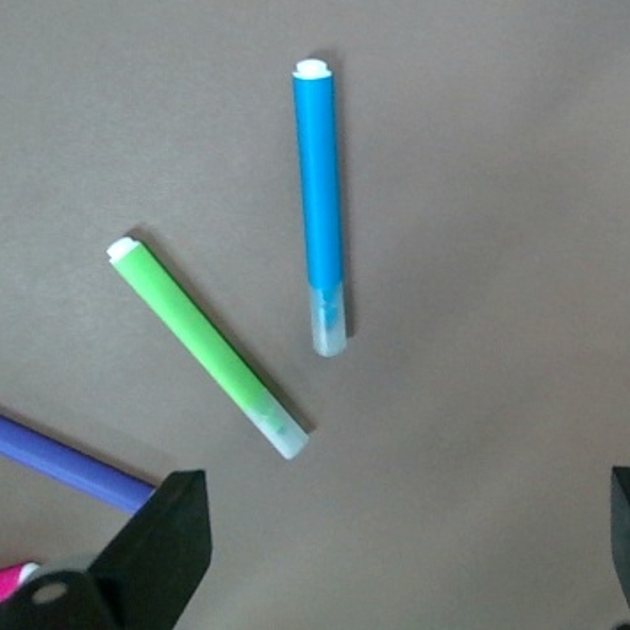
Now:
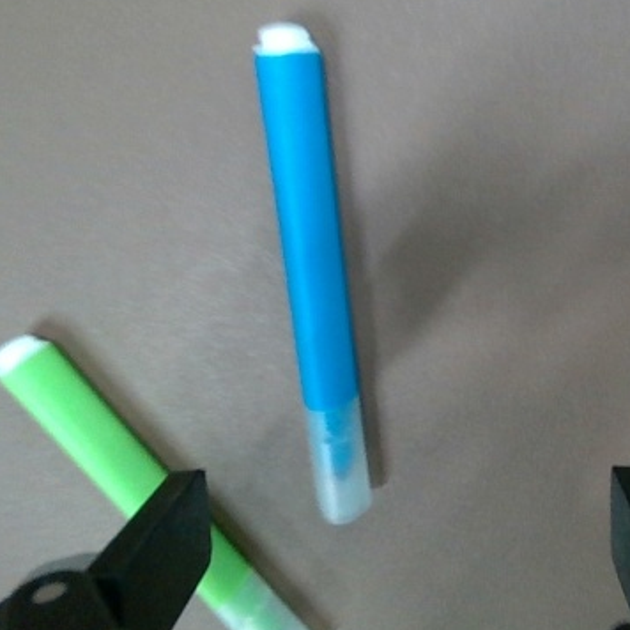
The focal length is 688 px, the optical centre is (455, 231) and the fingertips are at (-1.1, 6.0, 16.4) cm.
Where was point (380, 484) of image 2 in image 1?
[352, 335]
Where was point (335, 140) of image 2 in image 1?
[336, 126]
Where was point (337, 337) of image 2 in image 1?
[333, 244]
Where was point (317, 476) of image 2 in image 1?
[314, 327]
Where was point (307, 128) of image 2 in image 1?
[323, 121]
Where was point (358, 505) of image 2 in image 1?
[338, 346]
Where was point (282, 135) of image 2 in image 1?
[308, 126]
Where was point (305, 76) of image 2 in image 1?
[324, 92]
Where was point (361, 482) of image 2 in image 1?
[341, 333]
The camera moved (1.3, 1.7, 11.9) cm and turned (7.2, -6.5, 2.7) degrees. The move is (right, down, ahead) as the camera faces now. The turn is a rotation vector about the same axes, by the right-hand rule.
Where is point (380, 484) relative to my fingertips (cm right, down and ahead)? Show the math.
Match in image 1: (352, 335)
Lens distortion: small
Without the rotation = (352, 335) rotated by (-7.2, 6.5, -2.7) degrees = (436, 427)
Parallax in y = 427 - 484 = -57 px
Pixels from centre = 427 - 231 = 196 px
Depth = (focal length · move down - pixels from centre · move ahead) / parallax = (688 · 1.7 - 196 · 11.9) / (-57) = (1169.6 - 2332.4) / (-57) = -1162.8 / (-57) = 20.4 cm
Right of the camera = (x - centre x) · depth / focal length = (380 - 455) · 20.4 / 688 = -2.2 cm
Down from the camera = (y - centre y) · depth / focal length = (484 - 231) · 20.4 / 688 = 7.5 cm
Offset = (right, down, depth) - fingertips = (-2.2, 7.5, 20.4) - (-1.1, 6.0, 16.4) = (-1.1, 1.5, 4.0) cm
If I closed now, would that point be between the fingertips? no
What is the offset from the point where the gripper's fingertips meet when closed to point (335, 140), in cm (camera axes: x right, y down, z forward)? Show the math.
Match in image 1: (336, 126)
Lens distortion: small
Without the rotation = (336, 126) rotated by (-7.2, 6.5, -2.7) degrees = (413, 218)
Parallax in x = 413 - 335 = 78 px
Pixels from centre = 413 - 455 = -42 px
Depth = (focal length · move right - pixels from centre · move ahead) / parallax = (688 · 1.3 - (-42) · 11.9) / 78 = (894.4 - (-499.8)) / 78 = 1394.2 / 78 = 17.9 cm
Right of the camera = (x - centre x) · depth / focal length = (335 - 455) · 17.9 / 688 = -3.1 cm
Down from the camera = (y - centre y) · depth / focal length = (140 - 231) · 17.9 / 688 = -2.4 cm
Offset = (right, down, depth) - fingertips = (-3.1, -2.4, 17.9) - (-1.1, 6.0, 16.4) = (-2.0, -8.4, 1.5) cm
If I closed now, would that point be between the fingertips? no
